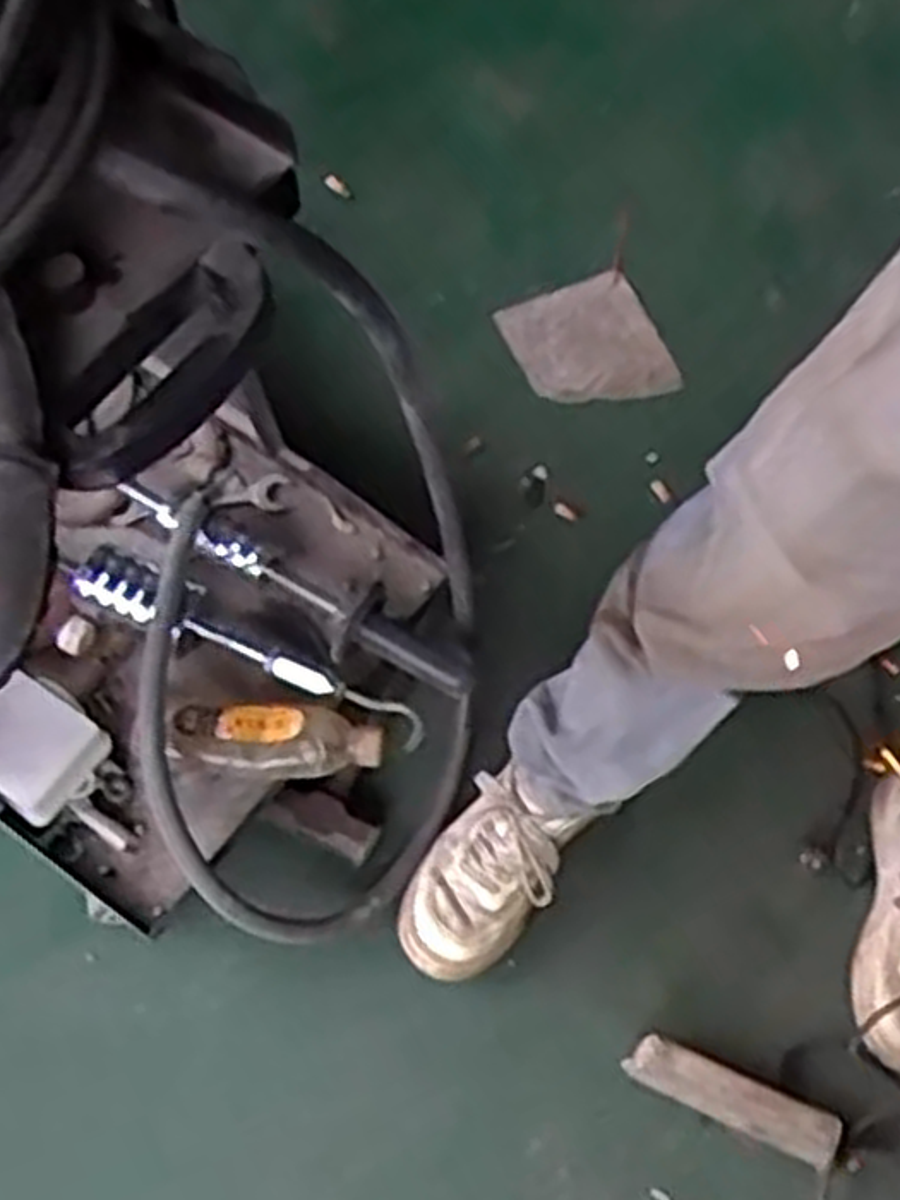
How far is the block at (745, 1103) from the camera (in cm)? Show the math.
Opposite edges: (633, 1051), (840, 1149)
True size ~ 19.0 cm
Size in pixels = sqrt((840 - 633)**2 + (1149 - 1051)**2) = 229 px
Focal length ~ 1270 px
Distance = focal length * true size / size in pixels = 1270 * 19.0 / 229 = 105.4 cm
